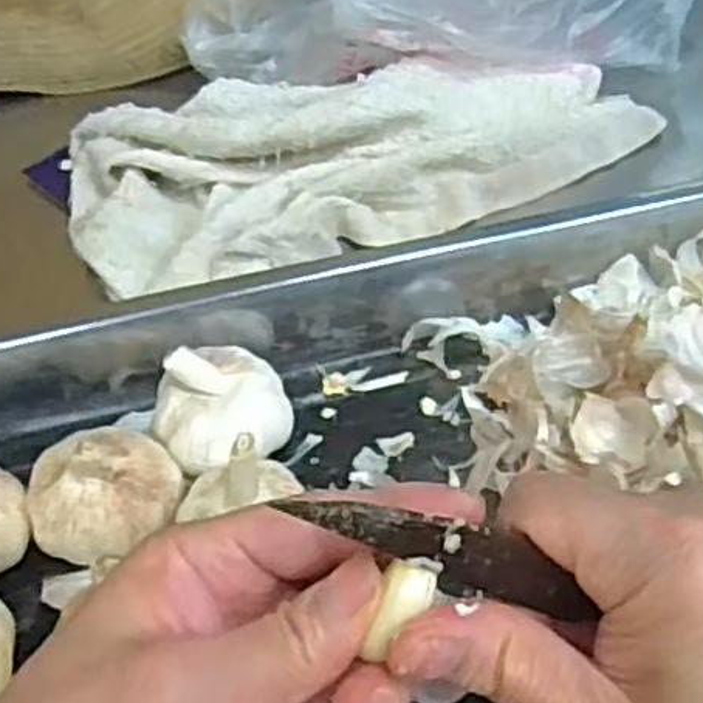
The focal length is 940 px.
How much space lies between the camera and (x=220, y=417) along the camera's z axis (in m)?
0.40

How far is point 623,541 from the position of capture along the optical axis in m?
0.21

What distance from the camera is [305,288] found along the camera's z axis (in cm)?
43.9

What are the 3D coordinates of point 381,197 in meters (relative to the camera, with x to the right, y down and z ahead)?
(0.017, -0.087, 0.526)

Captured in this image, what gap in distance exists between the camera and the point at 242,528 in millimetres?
239

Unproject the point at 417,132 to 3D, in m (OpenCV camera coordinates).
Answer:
(0.036, -0.121, 0.514)

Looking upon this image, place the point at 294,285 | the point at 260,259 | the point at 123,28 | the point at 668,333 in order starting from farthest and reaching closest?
1. the point at 123,28
2. the point at 260,259
3. the point at 294,285
4. the point at 668,333

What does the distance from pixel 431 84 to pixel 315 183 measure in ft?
0.29

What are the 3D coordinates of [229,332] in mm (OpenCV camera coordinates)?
(-56, -9, 441)

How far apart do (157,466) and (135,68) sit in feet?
1.13

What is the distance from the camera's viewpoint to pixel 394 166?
19.93 inches

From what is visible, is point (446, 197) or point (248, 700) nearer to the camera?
point (248, 700)

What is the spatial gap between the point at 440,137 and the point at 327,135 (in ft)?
0.21

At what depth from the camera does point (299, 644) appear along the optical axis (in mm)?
219

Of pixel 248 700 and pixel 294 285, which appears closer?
pixel 248 700

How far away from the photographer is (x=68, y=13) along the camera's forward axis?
60.2cm

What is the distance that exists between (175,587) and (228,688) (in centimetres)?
3.1

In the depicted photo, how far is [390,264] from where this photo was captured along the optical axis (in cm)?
45.1

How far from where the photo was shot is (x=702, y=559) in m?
0.20

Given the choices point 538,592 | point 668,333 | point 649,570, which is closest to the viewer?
point 649,570

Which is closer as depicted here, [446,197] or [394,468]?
[394,468]

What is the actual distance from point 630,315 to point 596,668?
0.740ft

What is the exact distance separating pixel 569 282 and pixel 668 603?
0.28m
